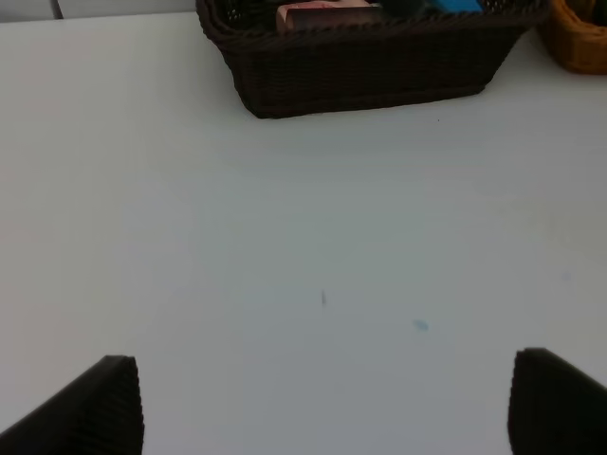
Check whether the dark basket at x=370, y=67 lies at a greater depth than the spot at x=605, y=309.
yes

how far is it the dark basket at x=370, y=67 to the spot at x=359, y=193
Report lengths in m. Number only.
0.110

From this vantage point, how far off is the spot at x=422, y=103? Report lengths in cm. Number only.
54.3

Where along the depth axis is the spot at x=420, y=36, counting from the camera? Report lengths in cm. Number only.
47.2

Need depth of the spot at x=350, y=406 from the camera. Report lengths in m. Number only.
0.372

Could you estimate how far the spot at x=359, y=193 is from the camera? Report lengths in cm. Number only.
47.8

